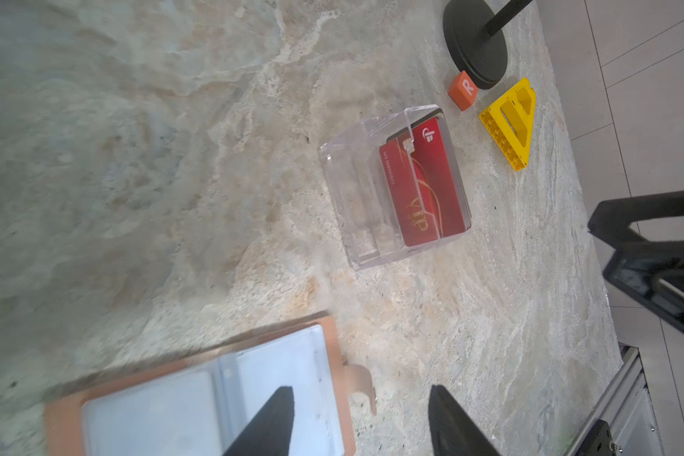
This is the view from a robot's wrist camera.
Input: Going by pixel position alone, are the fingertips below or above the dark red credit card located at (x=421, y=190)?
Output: In the image, the fingertips are below the dark red credit card located at (x=421, y=190).
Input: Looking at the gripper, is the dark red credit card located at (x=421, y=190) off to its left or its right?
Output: It's right for the dark red credit card located at (x=421, y=190).
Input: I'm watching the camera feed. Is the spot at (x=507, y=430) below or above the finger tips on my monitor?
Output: In the image, the spot at (x=507, y=430) is below the finger tips.
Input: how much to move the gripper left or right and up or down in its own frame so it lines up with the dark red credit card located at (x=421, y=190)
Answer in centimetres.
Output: The in-plane displacement from the gripper axis to the dark red credit card located at (x=421, y=190) amounts to 5.1 cm to the right and 2.9 cm up.
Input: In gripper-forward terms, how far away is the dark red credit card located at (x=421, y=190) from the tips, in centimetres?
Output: 15.1 cm ahead.
